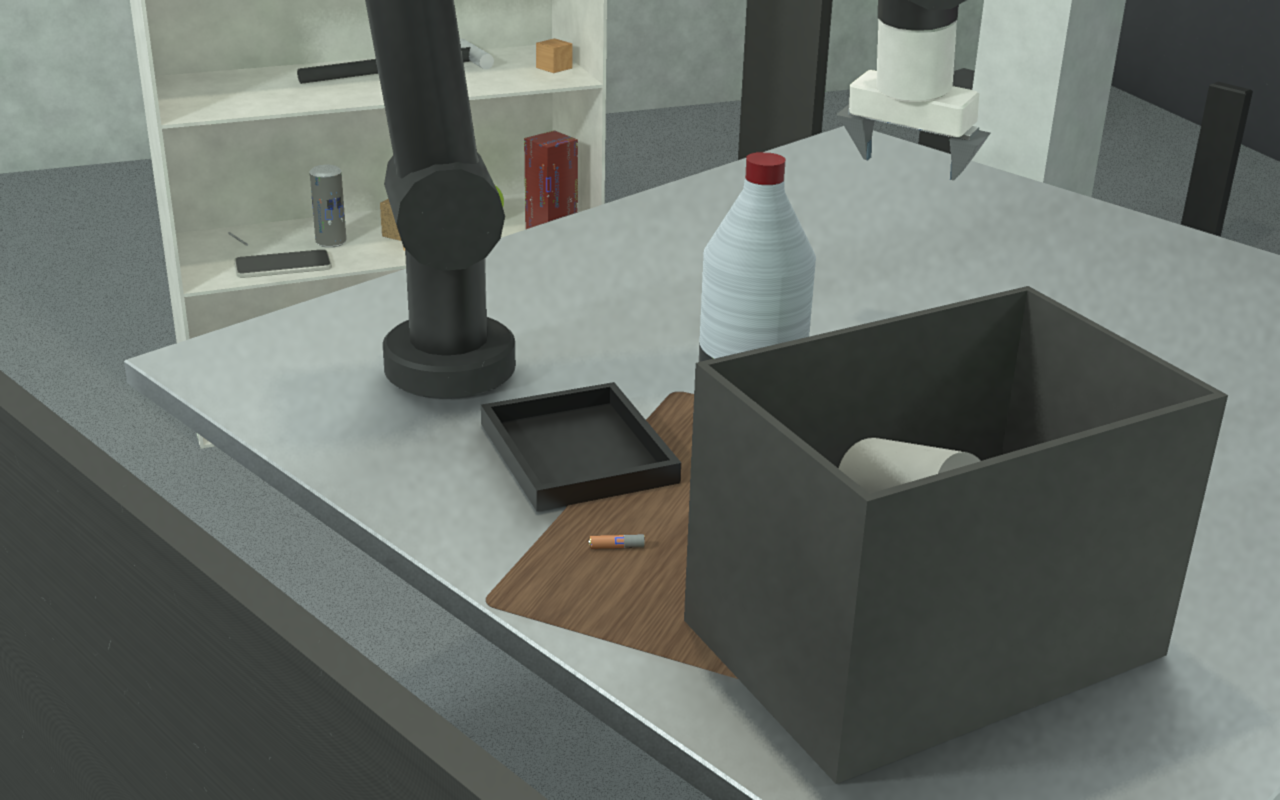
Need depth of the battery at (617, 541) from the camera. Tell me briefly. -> The distance between the lens and the battery at (617, 541) is 122.8 centimeters.
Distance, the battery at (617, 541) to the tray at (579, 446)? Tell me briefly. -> Taking depth into account, the battery at (617, 541) and the tray at (579, 446) are 16.5 centimeters apart.
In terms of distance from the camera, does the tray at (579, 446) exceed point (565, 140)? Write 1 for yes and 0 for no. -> 0
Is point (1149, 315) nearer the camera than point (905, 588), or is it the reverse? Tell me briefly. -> Of point (1149, 315) and point (905, 588), the camera is closer to point (905, 588).
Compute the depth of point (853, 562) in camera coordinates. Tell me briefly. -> The range from the camera to point (853, 562) is 92.0 centimeters.
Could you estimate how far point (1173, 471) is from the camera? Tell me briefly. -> The camera sees point (1173, 471) at a depth of 102.9 centimeters.
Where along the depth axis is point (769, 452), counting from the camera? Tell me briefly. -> The range from the camera to point (769, 452) is 98.2 centimeters.
